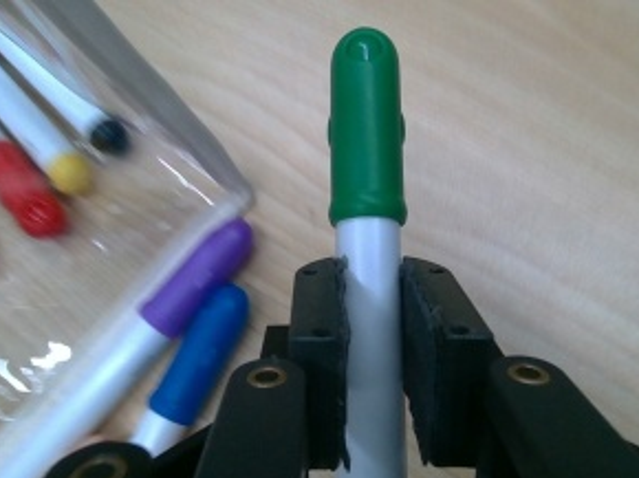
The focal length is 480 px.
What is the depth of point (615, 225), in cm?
17.1
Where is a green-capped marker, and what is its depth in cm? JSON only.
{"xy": [364, 131], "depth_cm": 10.7}
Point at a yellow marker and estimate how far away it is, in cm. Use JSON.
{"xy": [53, 153], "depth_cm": 18.1}
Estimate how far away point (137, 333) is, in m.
0.160
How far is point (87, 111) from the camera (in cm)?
18.5
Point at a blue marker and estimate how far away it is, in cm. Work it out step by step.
Location: (214, 329)
Edge pixels: (175, 360), (214, 381)
Span in the image = sqrt((214 - 175)^2 + (381 - 360)^2) = 44 px
Physical span ≈ 1.4 cm
Depth = focal length * physical span / span in the image = 480 * 1.4 / 44 = 15.3 cm
